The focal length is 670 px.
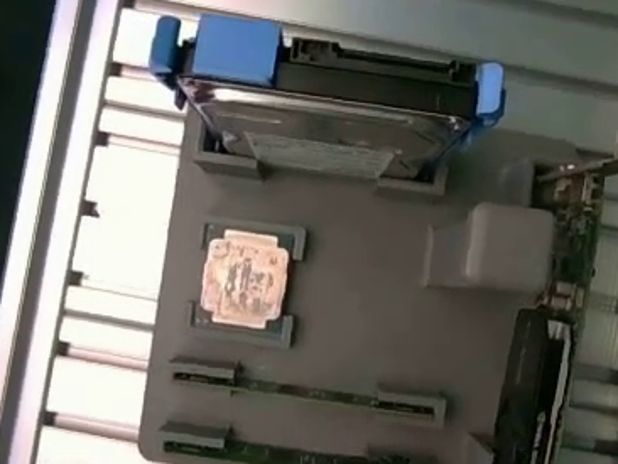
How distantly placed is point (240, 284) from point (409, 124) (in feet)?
0.510

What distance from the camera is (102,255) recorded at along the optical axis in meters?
0.373

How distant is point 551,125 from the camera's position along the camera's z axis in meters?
0.372

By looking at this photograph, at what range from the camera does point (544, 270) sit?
224 mm

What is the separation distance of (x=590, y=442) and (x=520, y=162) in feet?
0.536

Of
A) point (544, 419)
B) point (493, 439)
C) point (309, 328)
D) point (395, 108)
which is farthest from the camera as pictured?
point (309, 328)

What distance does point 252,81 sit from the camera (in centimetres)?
21.5

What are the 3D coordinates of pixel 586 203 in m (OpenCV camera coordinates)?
(0.121, -0.013, 0.286)

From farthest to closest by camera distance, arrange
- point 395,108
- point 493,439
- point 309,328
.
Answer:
1. point 309,328
2. point 493,439
3. point 395,108

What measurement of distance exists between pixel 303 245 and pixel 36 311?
157 millimetres

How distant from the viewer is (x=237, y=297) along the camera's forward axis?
34.7 centimetres

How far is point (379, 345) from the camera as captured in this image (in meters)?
0.357

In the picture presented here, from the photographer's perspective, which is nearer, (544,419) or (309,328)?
(544,419)

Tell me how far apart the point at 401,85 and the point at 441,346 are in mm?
181

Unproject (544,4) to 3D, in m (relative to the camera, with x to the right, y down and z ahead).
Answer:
(0.134, -0.130, 0.378)

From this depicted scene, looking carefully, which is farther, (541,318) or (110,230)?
(110,230)

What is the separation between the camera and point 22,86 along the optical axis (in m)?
1.225

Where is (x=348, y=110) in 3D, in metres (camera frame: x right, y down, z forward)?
(0.013, -0.040, 0.221)

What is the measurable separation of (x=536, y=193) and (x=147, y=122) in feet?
0.697

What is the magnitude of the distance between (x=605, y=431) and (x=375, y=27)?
26.2cm

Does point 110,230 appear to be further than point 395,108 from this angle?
Yes

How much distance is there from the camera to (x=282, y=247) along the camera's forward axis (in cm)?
35.1

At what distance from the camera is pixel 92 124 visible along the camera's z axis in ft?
1.238
